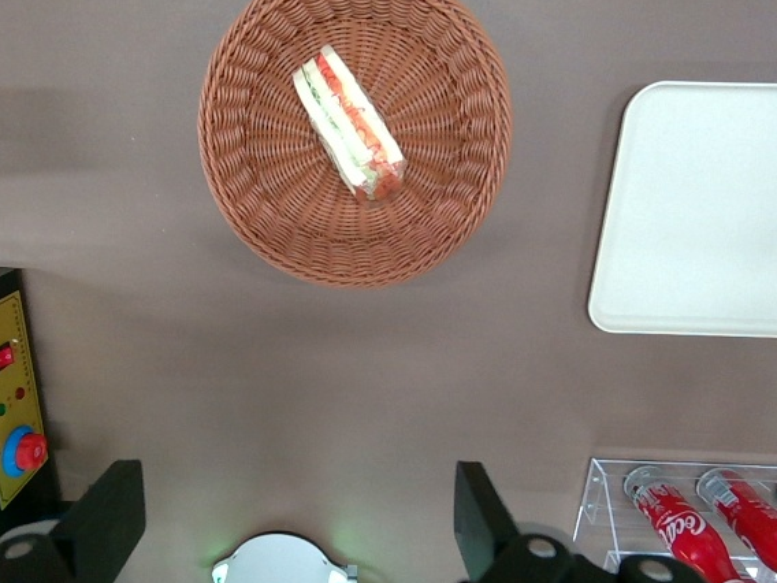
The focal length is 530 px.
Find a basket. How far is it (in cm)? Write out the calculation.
Position in the image: (428, 66)
Edges: (199, 125), (510, 125)
Apparent span = 510 − 199 = 311 px
True span ≈ 28.8 cm
Depth = focal length × true span ÷ apparent span = 530 × 28.8 ÷ 311 = 49.1 cm
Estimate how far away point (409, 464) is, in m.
0.677
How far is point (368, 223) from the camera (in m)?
0.560
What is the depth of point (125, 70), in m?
0.528
